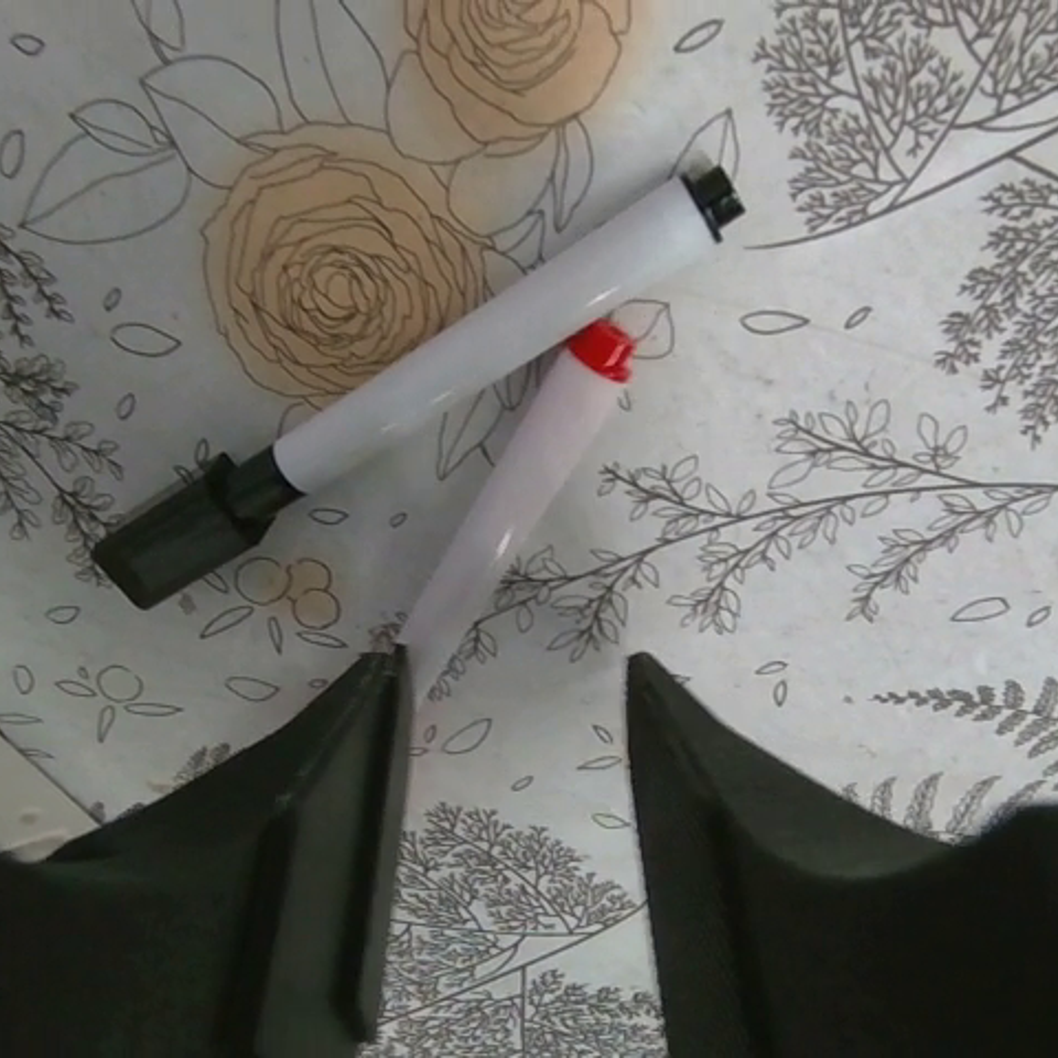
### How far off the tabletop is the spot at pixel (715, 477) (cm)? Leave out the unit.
0.0

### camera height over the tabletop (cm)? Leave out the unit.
13.0

